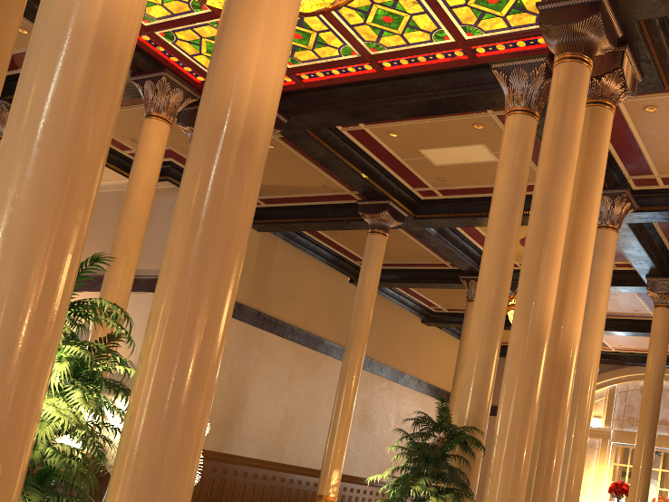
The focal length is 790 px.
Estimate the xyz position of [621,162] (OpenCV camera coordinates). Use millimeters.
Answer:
(4019, -1244, 11030)

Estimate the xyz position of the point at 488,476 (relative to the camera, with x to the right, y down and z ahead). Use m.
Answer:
(1.34, 1.92, 6.49)

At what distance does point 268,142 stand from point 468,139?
7.94m

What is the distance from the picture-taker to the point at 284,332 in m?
17.3

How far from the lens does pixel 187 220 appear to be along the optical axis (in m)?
3.57

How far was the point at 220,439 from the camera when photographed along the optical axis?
51.5 feet

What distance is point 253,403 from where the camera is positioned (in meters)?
16.5

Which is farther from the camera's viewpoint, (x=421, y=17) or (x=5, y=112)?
(x=5, y=112)

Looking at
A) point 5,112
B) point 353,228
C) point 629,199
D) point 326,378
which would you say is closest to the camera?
point 629,199

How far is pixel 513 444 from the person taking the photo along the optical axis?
6.43 m

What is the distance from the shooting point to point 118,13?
312 cm

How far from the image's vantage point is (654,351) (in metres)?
14.0

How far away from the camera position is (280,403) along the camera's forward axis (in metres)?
17.2

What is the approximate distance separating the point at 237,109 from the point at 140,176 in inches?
279

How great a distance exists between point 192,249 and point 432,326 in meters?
19.7

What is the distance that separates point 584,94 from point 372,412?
14041 millimetres

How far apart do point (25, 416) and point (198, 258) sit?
103 centimetres

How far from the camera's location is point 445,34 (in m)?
9.04

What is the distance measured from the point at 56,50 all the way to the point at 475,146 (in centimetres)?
908

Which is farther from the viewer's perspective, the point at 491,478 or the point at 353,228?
the point at 353,228

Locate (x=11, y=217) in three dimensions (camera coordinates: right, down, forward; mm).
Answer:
(-1091, -102, 2832)

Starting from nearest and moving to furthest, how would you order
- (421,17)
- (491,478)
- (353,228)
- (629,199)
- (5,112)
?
(491,478) → (421,17) → (629,199) → (5,112) → (353,228)

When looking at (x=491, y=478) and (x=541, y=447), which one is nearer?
(x=491, y=478)
